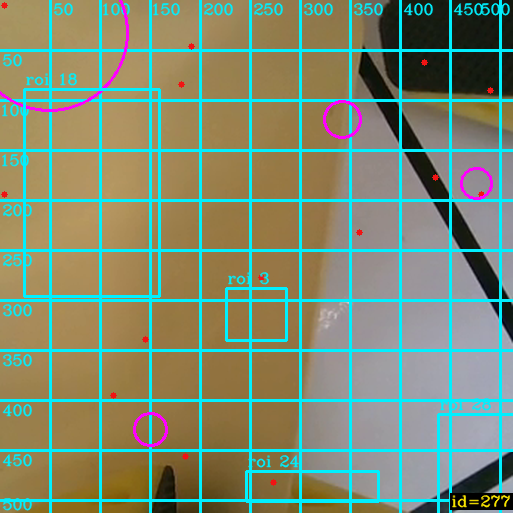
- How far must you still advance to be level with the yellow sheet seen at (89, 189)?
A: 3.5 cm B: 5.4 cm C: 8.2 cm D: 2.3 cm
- A
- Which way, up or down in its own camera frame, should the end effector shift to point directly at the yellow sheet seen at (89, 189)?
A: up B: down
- A
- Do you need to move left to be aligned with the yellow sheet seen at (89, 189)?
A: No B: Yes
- B
